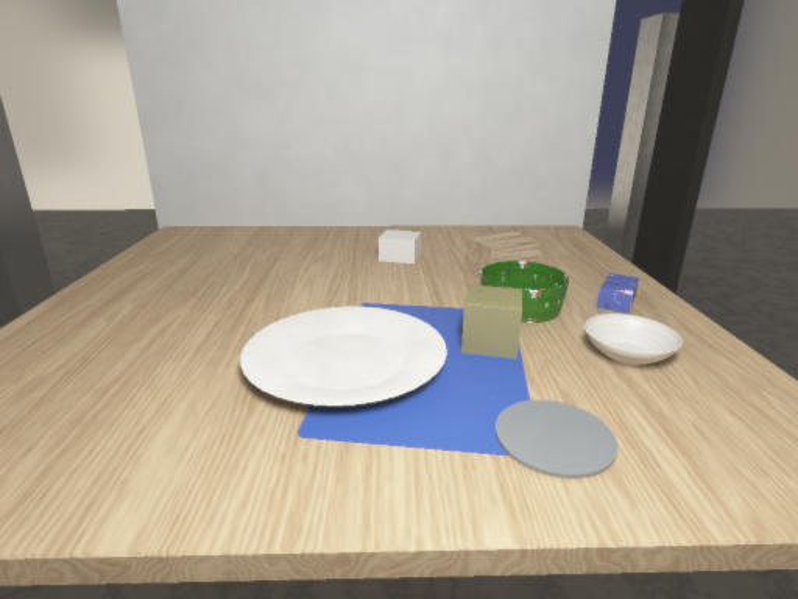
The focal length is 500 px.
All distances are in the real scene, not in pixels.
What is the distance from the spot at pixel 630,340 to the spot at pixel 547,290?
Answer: 11.3 centimetres
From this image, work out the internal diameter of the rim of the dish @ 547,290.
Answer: 11.5 centimetres
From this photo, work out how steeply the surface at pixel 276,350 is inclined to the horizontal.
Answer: 18°
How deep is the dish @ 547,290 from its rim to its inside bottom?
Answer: 4.3 centimetres
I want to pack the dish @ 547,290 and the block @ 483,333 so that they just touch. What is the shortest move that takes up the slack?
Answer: 3.2 centimetres
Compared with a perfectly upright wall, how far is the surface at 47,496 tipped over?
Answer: 90°
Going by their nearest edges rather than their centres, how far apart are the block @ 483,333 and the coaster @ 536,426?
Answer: 8.7 centimetres
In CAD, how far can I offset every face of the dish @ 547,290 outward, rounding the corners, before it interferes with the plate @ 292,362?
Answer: 10.9 centimetres
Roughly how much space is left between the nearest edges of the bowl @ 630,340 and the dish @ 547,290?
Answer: 5.5 centimetres
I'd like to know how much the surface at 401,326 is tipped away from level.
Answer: 17°
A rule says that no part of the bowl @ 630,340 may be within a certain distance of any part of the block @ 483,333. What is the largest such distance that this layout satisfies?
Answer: 7.4 centimetres
